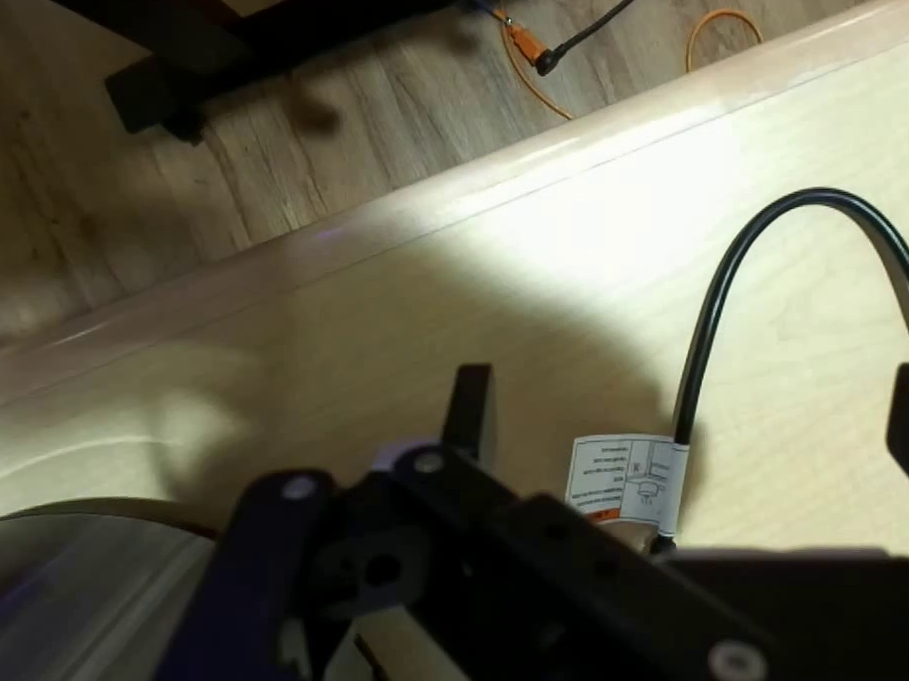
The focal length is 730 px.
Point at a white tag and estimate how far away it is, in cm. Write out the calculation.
Location: (620, 462)
Endpoints: (618, 520), (624, 434)
Size in the image = sqrt((624 - 618)^2 + (520 - 434)^2) = 86 px
Physical size: about 4.4 cm
Distance = focal length * physical size / size in the image = 730 * 4.4 / 86 = 37.3 cm
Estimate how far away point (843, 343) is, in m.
0.363
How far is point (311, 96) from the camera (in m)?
1.075
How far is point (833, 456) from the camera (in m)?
0.370
